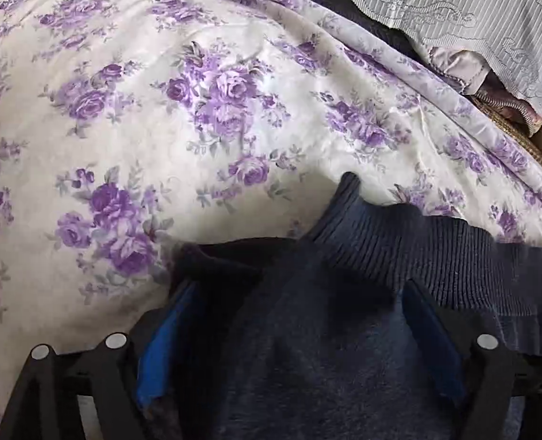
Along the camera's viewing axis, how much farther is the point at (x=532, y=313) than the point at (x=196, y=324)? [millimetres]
The point at (x=532, y=313) sits 29 millimetres further back.
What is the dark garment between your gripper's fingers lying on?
The floral-patterned fabric
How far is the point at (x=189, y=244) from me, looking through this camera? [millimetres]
I'd say 118 millimetres.
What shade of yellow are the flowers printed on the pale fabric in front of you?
The printed flowers are purple, not yellow.
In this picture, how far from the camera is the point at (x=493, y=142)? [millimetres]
That's 201 millimetres.
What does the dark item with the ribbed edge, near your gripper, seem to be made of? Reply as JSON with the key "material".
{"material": "knitted fabric"}
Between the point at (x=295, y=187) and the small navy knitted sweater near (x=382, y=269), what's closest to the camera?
The small navy knitted sweater near (x=382, y=269) is closest.
